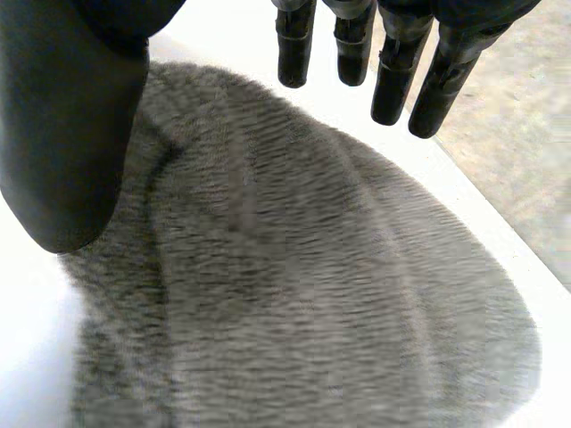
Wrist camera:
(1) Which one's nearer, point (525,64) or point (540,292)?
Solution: Point (540,292).
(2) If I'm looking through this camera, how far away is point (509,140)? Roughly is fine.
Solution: 24 in.
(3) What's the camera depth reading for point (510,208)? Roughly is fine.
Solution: 24 in.
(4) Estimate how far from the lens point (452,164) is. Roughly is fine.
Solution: 26 in.
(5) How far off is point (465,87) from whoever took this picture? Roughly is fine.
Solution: 26 in.
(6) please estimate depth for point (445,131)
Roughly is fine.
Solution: 27 in.
